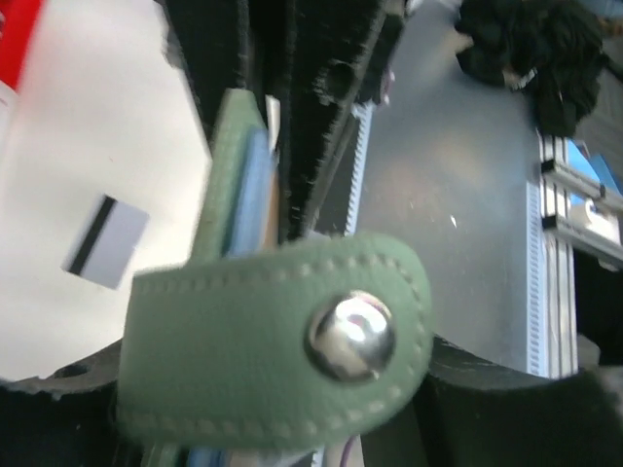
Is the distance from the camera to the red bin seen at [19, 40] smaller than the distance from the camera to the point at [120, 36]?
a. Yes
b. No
a
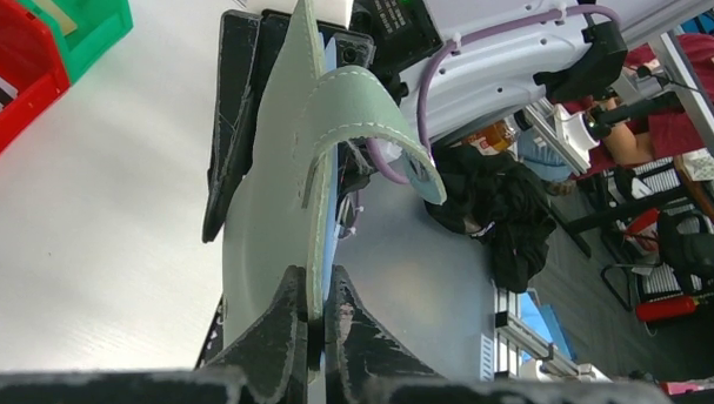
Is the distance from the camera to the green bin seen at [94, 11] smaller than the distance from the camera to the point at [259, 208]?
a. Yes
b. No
b
